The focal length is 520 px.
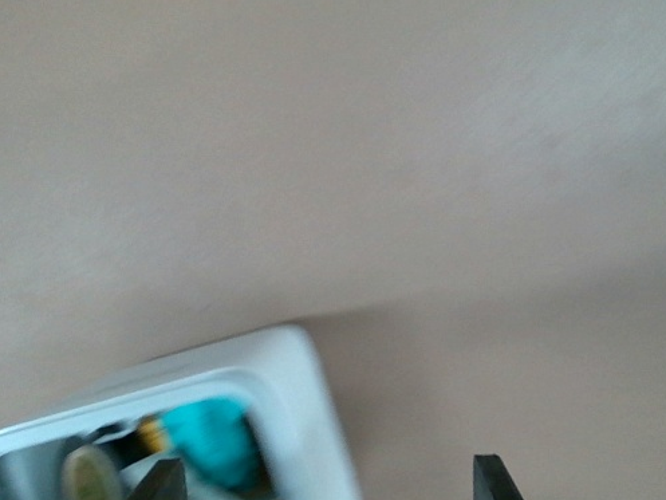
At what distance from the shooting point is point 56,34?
33.2cm

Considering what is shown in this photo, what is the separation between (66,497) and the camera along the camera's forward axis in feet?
0.87

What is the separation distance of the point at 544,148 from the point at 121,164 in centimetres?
25.7

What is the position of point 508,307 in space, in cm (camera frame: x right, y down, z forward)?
(10.6, 3.5, 30.6)

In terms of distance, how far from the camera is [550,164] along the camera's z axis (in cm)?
29.7

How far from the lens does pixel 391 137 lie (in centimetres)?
30.8

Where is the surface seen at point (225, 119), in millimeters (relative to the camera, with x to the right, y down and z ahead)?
(-64, -78, 321)

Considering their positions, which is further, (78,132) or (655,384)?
(78,132)

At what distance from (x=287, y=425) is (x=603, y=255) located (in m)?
0.21

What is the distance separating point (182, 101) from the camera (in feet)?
1.06

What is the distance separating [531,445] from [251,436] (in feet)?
0.59

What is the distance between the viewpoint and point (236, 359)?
239mm

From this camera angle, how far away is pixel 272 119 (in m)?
0.32

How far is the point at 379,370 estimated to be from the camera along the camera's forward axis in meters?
0.32

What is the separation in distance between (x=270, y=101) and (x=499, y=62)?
135 millimetres

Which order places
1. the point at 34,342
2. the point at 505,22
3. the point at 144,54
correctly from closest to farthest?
the point at 505,22 → the point at 144,54 → the point at 34,342

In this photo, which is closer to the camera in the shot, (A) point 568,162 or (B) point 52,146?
(A) point 568,162

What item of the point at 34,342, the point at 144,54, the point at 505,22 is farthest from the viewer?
the point at 34,342

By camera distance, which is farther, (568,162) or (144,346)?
(144,346)

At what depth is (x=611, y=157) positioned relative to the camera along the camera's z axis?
29.2 cm

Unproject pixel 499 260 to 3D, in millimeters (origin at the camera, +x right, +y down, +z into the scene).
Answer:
(99, 6, 305)

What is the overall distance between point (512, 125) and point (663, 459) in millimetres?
225

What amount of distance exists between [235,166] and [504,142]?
0.16 metres
